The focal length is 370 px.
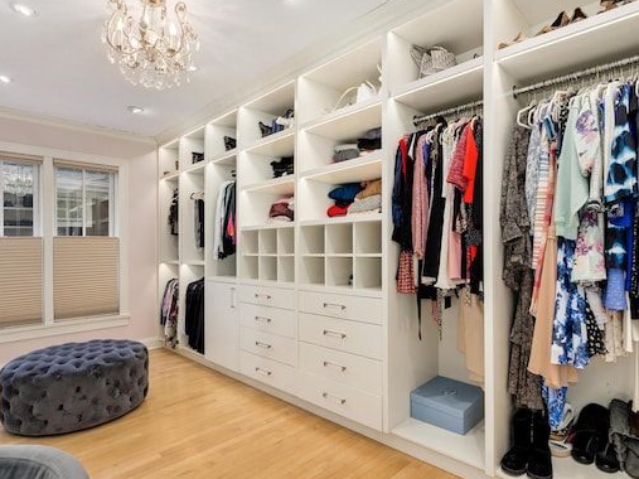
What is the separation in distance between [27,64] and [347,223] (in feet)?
8.46

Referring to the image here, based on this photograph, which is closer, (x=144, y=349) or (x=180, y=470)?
(x=180, y=470)

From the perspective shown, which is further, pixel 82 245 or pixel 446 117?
pixel 82 245

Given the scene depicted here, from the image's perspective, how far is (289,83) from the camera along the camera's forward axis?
277 centimetres

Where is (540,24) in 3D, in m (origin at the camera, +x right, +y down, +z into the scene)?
(1.24, -1.21, 2.14)

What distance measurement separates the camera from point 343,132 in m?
2.76

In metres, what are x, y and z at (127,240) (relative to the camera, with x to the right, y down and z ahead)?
(-2.23, 0.01, 4.30)

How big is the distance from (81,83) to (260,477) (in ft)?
10.4

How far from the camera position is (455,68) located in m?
1.93

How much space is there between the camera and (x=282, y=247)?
2902mm

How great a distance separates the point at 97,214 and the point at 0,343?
1.54 m

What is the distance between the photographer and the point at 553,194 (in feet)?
5.39

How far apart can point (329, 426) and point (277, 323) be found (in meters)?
0.80

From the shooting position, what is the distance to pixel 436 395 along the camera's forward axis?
2265 millimetres

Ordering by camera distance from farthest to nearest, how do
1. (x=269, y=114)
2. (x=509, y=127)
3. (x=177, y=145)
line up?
(x=177, y=145) > (x=269, y=114) > (x=509, y=127)

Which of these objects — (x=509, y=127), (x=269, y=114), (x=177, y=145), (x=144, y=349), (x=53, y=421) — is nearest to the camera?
(x=509, y=127)

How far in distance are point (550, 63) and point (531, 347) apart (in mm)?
1359

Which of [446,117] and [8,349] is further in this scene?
[8,349]

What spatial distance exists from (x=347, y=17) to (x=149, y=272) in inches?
143

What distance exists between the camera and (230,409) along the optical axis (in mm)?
2710

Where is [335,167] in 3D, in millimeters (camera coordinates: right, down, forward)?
(107, -473, 2458)

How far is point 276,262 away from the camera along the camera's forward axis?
10.4 ft

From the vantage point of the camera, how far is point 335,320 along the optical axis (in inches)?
94.2
